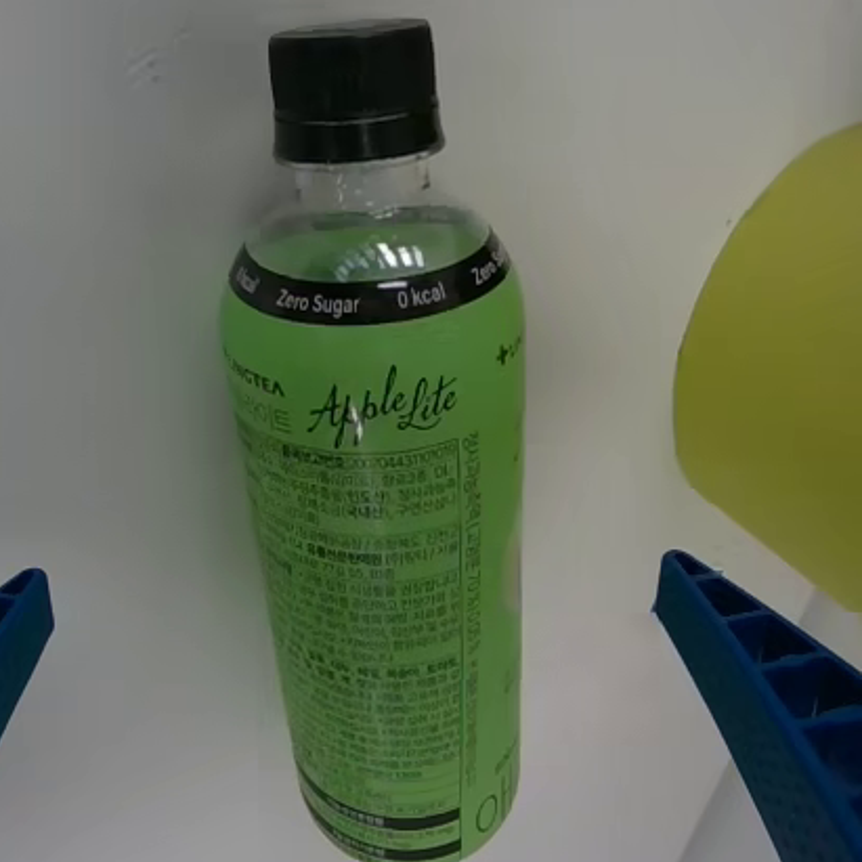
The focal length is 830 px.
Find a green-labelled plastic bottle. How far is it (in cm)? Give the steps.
Pixel: (380, 512)
Endpoints: (245, 470), (524, 422)
Size in pixels = sqrt((524 - 245)^2 + (470 - 422)^2) = 283 px
Real size ≈ 5.8 cm
Depth = focal length * real size / size in pixels = 830 * 5.8 / 283 = 17.0 cm
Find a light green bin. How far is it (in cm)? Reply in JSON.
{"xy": [789, 365], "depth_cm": 24.0}
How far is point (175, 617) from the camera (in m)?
0.222
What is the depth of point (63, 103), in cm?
16.1
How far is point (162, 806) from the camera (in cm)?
24.7
